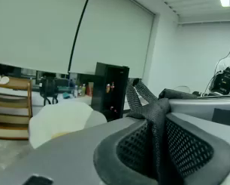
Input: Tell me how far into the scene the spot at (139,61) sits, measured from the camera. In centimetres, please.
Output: 264.4 cm
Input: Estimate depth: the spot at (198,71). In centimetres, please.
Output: 244.9 cm
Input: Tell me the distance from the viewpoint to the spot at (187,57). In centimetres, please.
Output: 265.8 cm
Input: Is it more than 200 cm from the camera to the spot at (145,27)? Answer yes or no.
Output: yes
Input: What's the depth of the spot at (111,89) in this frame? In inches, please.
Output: 77.5 in
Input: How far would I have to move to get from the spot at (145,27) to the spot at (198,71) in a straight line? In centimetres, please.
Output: 189.3 cm
